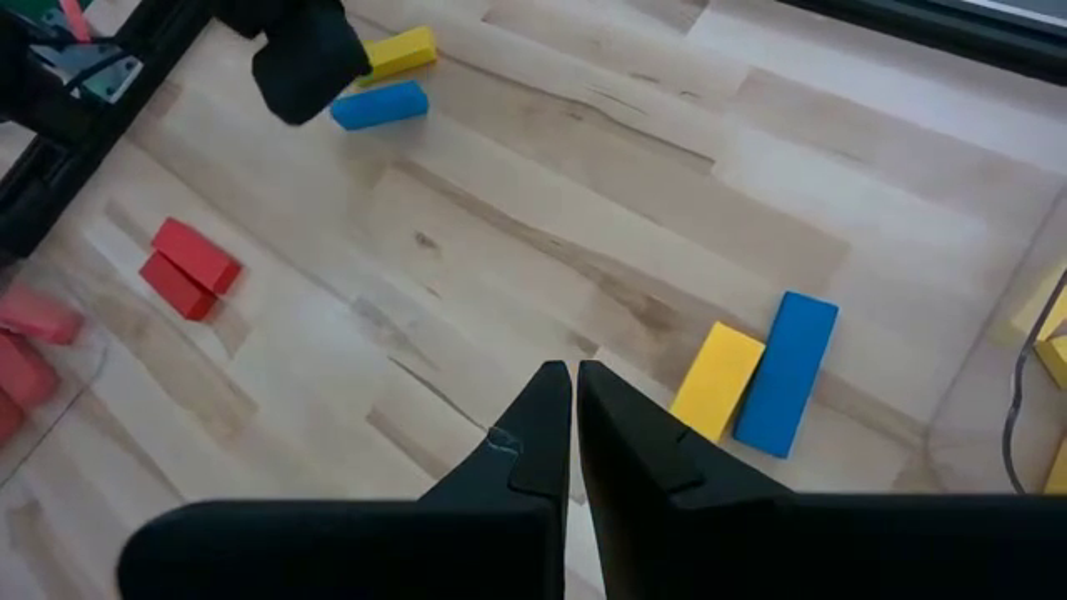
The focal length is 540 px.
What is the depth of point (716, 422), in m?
0.289
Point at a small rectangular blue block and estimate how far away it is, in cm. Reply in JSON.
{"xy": [797, 340], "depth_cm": 30.1}
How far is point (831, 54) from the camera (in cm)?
35.7
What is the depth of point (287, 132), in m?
0.474
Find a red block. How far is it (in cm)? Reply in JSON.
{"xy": [202, 259], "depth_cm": 44.2}
